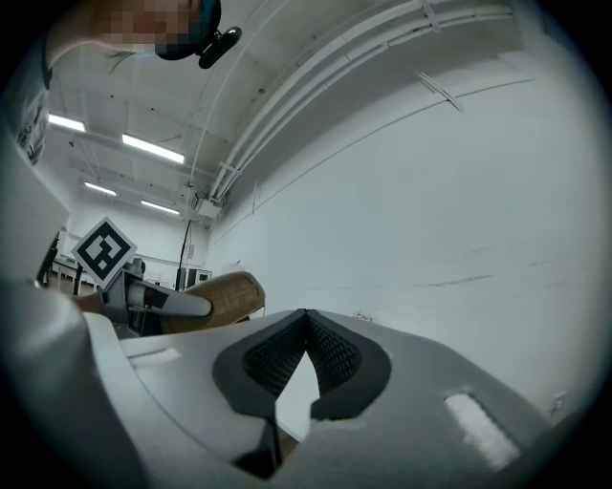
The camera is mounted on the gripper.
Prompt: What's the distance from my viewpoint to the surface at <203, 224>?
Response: 465cm

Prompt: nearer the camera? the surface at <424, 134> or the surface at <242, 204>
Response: the surface at <424, 134>

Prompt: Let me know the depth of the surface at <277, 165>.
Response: 184cm

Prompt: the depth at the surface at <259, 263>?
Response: 157cm

